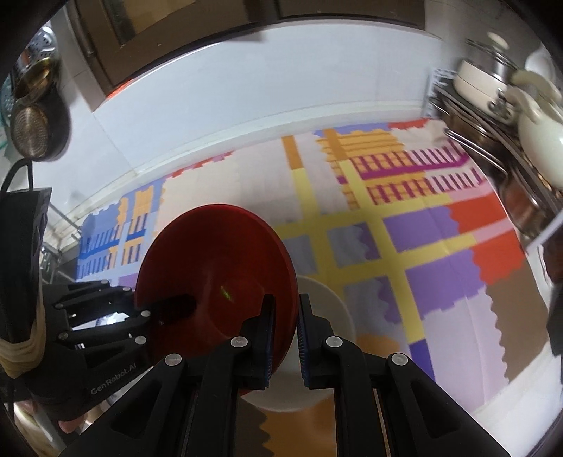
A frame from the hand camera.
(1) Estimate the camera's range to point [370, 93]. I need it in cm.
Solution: 35.7 centimetres.
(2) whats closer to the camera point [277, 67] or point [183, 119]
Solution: Point [277, 67].
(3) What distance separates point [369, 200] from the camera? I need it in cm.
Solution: 31.5 centimetres.
